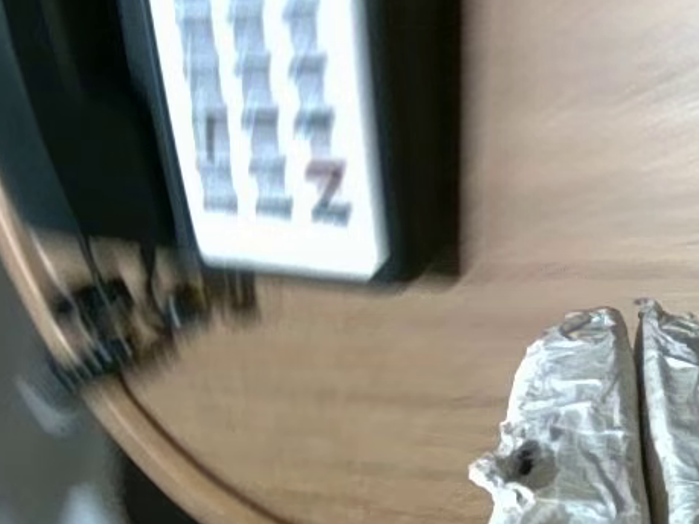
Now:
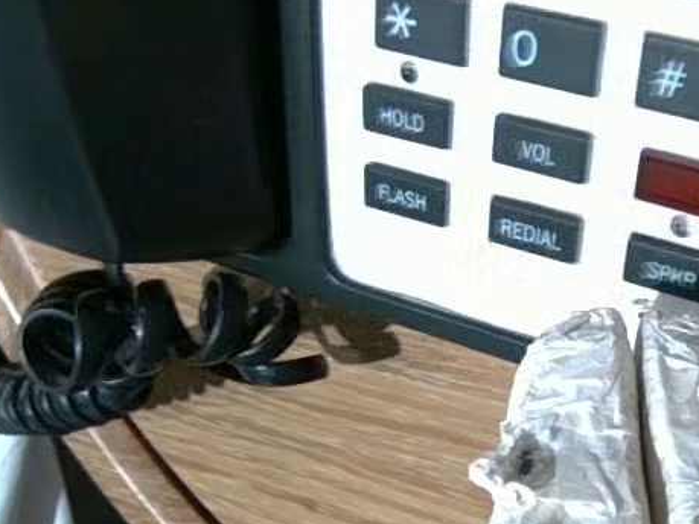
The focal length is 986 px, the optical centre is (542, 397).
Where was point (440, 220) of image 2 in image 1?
[235, 208]
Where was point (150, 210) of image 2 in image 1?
[97, 215]
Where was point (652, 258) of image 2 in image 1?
[312, 204]
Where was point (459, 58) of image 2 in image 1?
[223, 130]
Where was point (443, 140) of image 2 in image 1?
[226, 168]
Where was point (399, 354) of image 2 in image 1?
[259, 307]
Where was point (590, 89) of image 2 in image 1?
[271, 132]
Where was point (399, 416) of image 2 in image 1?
[265, 345]
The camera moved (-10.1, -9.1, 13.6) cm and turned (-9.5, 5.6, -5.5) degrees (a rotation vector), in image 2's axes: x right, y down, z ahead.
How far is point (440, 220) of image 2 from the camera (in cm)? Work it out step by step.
In image 1: (235, 208)
Lens distortion: small
Without the rotation = (235, 208) rotated by (9.5, -5.6, 5.5) degrees = (136, -16)
Disparity in x = 136 − 440 = -304 px
Pixels from centre = 136 − 542 = -406 px
Depth = (focal length × move right − pixels from centre × move ahead) / disparity = (986 × (-10.1) − (-406) × 13.6) / (-304) = (-9958.6 − (-5521.6)) / (-304) = -4437 / (-304) = 14.6 cm
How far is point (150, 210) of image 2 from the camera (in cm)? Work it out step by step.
In image 1: (97, 215)
Lens distortion: small
Without the rotation = (97, 215) rotated by (9.5, -5.6, 5.5) degrees = (-22, -28)
Disparity in y = -28 − 210 = -238 px
Pixels from centre = -28 − 397 = -425 px
Depth = (focal length × move down − pixels from centre × move ahead) / disparity = (986 × (-9.1) − (-425) × 13.6) / (-238) = (-8972.6 − (-5780)) / (-238) = -3192.6 / (-238) = 13.4 cm
